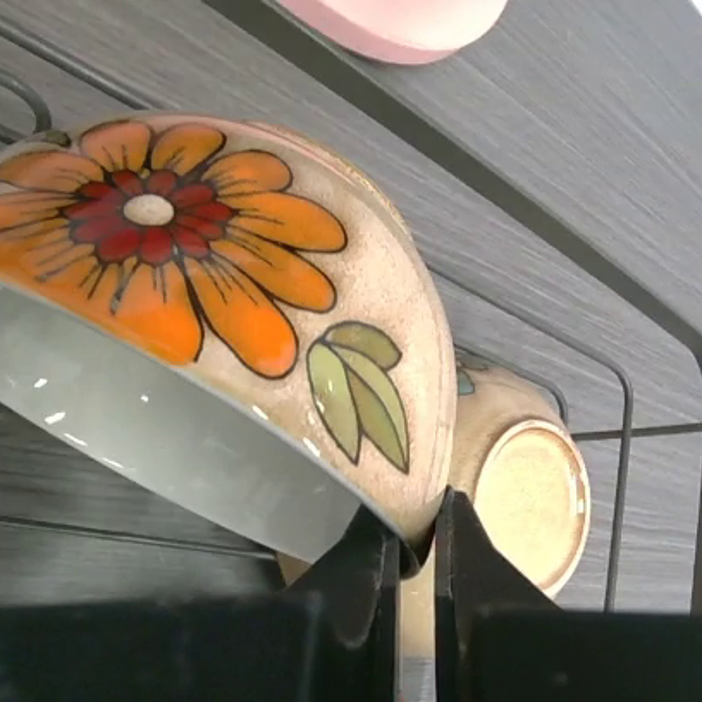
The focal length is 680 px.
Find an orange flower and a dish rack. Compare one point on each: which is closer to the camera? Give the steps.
Orange flower: at (162, 240), depth ~ 9.8 cm
Dish rack: at (272, 26), depth ~ 24.5 cm
Comparison: 9.8 < 24.5
Answer: orange flower
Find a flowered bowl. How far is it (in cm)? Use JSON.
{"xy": [219, 322], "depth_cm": 9.4}
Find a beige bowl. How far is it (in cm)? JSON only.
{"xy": [518, 463], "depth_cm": 21.3}
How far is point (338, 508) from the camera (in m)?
0.17
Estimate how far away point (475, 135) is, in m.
0.33
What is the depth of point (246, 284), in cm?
9.9
